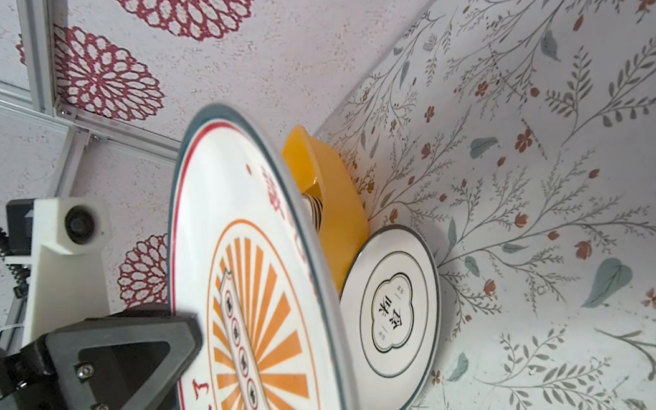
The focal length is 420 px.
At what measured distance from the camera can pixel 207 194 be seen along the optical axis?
172 millimetres

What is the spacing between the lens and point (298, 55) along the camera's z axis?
66.3 cm

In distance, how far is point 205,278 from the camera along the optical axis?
19.3 cm

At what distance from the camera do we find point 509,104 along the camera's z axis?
34.6cm

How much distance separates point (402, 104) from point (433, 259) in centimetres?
21.9

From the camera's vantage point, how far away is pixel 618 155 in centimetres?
24.8

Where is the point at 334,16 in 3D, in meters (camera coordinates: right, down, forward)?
(0.012, -0.237, 0.596)

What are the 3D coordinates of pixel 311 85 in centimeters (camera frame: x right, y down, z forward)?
(-2.3, -18.0, 71.0)

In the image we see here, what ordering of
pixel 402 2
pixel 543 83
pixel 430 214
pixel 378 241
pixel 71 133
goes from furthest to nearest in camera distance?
pixel 71 133 → pixel 402 2 → pixel 378 241 → pixel 430 214 → pixel 543 83

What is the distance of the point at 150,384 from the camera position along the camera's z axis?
8.24 inches

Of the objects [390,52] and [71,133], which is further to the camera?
[71,133]

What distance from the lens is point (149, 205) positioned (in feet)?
2.800

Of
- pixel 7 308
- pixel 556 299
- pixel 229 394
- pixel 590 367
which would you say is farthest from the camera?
pixel 7 308

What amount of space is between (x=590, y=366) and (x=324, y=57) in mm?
548

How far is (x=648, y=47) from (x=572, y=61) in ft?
0.174

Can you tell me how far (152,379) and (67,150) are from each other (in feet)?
2.300

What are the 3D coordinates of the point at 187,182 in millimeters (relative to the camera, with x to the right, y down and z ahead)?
(-58, -8, 182)

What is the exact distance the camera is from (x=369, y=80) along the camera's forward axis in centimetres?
60.8

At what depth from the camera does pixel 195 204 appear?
0.184 m

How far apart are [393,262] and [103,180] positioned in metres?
0.636

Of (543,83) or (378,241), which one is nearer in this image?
(543,83)

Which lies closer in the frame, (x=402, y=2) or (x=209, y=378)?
(x=209, y=378)

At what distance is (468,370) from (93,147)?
79.3 centimetres
